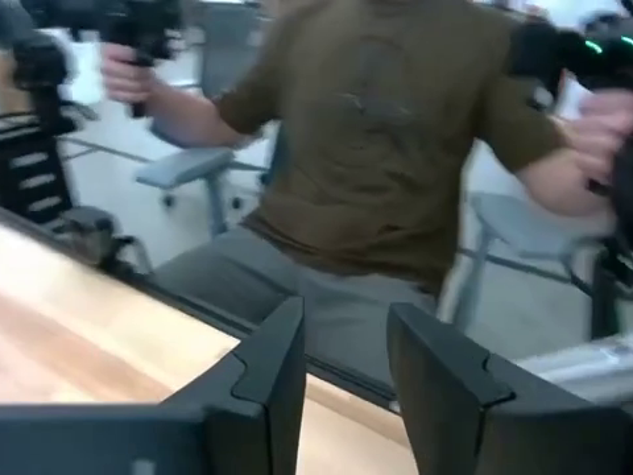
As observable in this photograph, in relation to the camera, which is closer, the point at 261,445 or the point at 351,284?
the point at 261,445

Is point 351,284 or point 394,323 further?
point 351,284

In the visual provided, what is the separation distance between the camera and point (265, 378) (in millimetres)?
65

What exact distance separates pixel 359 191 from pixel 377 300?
15.2cm

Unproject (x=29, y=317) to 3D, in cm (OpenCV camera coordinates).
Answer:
(-28.0, 7.8, 40.7)

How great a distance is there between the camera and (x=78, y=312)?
41.9 centimetres

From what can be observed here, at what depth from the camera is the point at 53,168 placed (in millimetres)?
743

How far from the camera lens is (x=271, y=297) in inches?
24.40

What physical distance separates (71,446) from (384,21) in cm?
58.0

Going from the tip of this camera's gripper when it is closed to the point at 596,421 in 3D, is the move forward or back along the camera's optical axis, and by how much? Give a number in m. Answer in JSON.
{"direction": "back", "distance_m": 0.071}

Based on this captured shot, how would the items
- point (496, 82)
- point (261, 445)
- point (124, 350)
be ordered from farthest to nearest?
point (496, 82) → point (124, 350) → point (261, 445)

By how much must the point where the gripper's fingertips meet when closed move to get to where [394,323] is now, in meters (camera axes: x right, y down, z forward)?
(0.009, -0.001, -0.014)

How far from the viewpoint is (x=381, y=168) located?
570 millimetres

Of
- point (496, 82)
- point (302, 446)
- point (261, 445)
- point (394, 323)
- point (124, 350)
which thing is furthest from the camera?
point (496, 82)

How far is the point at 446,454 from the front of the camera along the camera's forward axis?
7.1cm

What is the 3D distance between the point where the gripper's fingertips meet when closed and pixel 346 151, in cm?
49.1

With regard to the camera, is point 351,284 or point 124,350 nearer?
point 124,350

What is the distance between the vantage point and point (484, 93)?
0.528m

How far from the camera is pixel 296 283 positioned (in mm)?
625

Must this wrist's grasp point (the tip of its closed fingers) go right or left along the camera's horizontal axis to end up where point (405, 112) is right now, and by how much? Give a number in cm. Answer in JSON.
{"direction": "right", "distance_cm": 10.4}

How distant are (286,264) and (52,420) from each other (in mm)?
605

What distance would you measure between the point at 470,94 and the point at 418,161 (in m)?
0.100

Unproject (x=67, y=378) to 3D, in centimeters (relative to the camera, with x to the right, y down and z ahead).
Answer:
(-20.4, 11.5, 34.2)

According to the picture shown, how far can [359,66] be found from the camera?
21.54 inches

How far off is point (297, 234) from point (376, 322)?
170mm

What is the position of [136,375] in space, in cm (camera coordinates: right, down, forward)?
(-15.0, 11.5, 35.1)

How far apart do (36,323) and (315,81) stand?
16.99 inches
